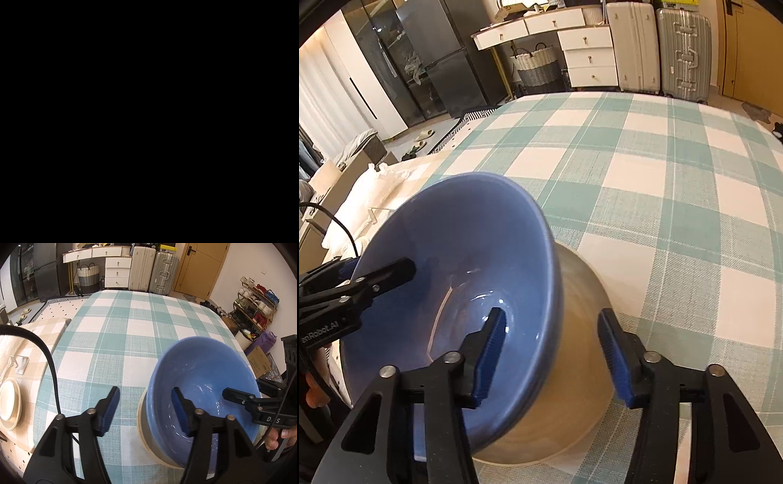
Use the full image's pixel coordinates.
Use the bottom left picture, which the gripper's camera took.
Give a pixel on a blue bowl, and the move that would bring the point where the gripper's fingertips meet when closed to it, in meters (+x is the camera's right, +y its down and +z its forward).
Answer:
[204, 376], offset (0.110, -0.002, 0.057)

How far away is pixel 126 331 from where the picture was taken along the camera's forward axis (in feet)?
1.170

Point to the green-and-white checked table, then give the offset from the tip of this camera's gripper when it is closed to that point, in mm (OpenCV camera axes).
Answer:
[115,339], offset (-89, -92, 197)

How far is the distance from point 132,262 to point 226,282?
7.716 ft

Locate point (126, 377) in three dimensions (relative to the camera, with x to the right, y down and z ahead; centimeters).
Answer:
(-4.3, 4.4, 26.0)

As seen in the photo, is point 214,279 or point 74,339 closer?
point 74,339

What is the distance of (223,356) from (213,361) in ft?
0.068

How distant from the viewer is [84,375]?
240 millimetres

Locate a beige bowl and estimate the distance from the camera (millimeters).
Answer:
[146, 430], 170 millimeters

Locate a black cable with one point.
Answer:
(52, 369)

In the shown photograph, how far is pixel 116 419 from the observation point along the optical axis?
0.651ft

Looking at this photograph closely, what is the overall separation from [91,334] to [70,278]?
236.6 cm

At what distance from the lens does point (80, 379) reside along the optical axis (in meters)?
0.232

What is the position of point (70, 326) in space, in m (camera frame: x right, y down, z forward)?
(-0.274, -0.120, 0.334)

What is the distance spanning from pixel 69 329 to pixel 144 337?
265 mm

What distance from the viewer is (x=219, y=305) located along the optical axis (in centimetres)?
223.6

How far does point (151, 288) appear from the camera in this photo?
175.5 cm

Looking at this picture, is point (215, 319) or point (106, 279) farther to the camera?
point (106, 279)

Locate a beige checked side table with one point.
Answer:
[37, 332]

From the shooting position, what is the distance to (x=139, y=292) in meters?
0.591

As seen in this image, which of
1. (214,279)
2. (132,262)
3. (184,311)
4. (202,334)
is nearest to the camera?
(202,334)

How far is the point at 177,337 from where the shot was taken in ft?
1.244

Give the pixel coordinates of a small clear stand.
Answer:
[18, 363]
